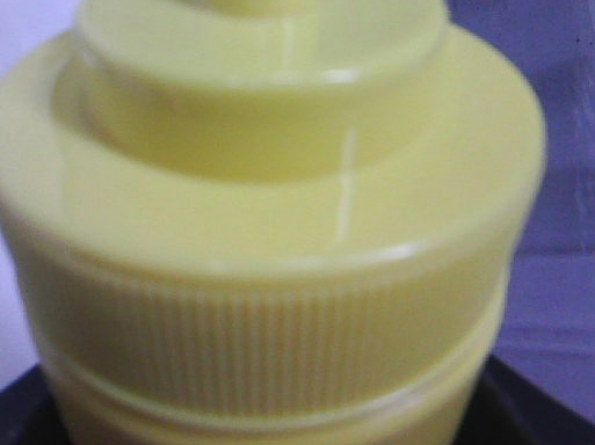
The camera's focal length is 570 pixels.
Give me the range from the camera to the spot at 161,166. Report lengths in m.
The camera is 0.055 m from the spot at 161,166.

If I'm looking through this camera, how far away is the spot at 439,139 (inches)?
2.6 in.

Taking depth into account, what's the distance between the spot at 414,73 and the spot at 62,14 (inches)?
I get 10.4 in.

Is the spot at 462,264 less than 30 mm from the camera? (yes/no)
no

